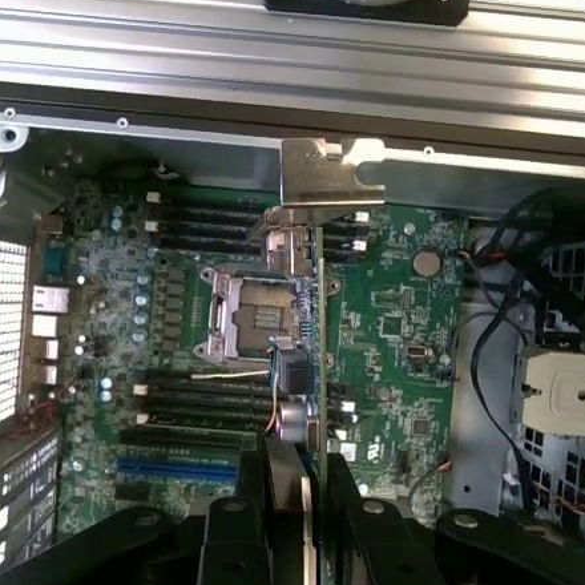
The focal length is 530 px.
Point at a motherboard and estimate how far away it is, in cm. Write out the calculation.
Location: (176, 322)
Edge pixels: (38, 354), (451, 371)
Size in pixels = √((451 - 38)² + (371 - 354)²) = 413 px
True size ≈ 29.7 cm
Distance = focal length · true size / size in pixels = 530 · 29.7 / 413 = 38.1 cm
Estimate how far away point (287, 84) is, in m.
0.396
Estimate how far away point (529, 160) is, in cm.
23.7
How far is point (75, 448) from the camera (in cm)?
38.3
